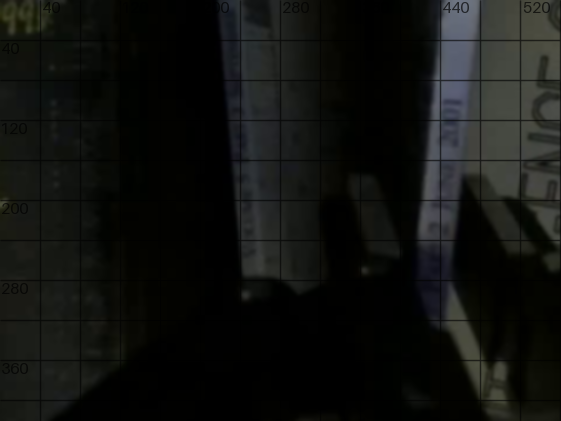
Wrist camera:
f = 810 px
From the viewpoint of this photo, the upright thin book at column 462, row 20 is 0.125 meters away.
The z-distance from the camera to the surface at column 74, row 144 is 0.139 meters.
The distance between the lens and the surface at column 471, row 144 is 0.188 meters.
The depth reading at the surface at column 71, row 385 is 0.144 meters.
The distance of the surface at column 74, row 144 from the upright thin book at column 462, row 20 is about 0.068 meters.
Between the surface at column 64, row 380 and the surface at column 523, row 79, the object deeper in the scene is the surface at column 523, row 79.
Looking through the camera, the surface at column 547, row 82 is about 0.182 meters away.
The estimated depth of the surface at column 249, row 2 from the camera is 0.163 meters.
